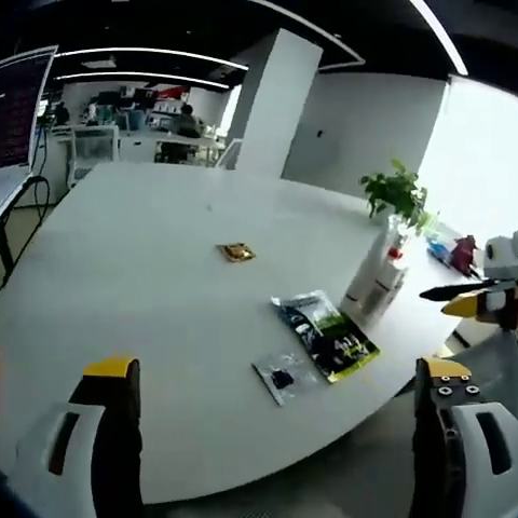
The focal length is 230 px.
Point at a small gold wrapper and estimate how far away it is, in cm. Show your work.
Location: (235, 253)
Opposite edges: (222, 252), (253, 252)
Size in pixels = 253 - 222 = 31 px
Actual size: about 6.3 cm
Depth = focal length * actual size / size in pixels = 230 * 6.3 / 31 = 46.7 cm
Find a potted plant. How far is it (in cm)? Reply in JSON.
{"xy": [396, 191], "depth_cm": 96.1}
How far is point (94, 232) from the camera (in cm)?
35.6
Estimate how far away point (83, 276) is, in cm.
25.8
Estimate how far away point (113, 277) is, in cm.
28.6
